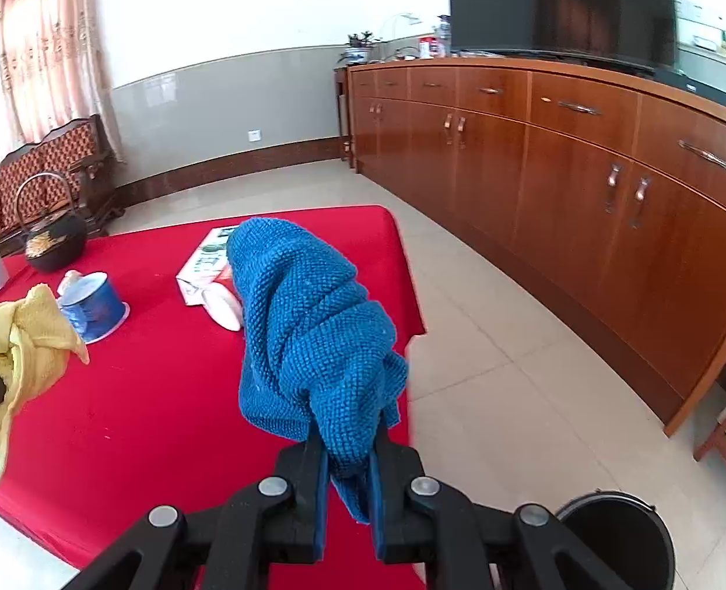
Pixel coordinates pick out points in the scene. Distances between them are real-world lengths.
What is the distance between the spot at x=192, y=488 and the spot at x=213, y=396, measured point to point? Answer in a sentence.

I'd say 83 millimetres.

Tell me the distance from the viewpoint to the spot at x=592, y=249. Tell me briefly.

Approximately 842 millimetres.

I want the one farther from the camera, the spot at x=349, y=586 or the spot at x=298, y=478. Answer in a sentence.

The spot at x=349, y=586 is further away.

How far is the spot at x=137, y=171 from the spot at x=298, y=478? Tell me briefly.

Close to 2951 millimetres.

